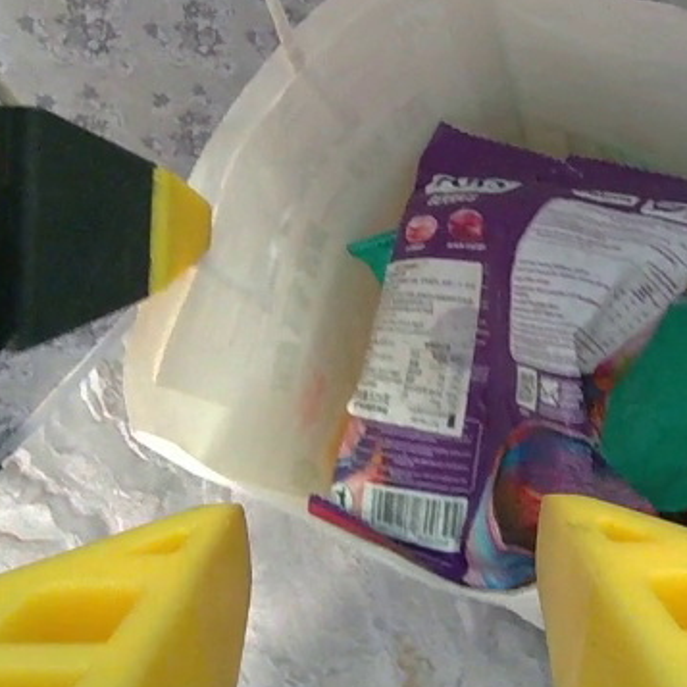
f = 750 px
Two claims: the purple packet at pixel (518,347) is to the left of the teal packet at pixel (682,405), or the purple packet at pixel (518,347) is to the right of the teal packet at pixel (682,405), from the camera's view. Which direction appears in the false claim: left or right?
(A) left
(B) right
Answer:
(B) right
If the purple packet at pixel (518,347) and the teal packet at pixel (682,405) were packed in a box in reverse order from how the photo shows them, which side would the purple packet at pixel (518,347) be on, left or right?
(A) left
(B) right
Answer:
(B) right
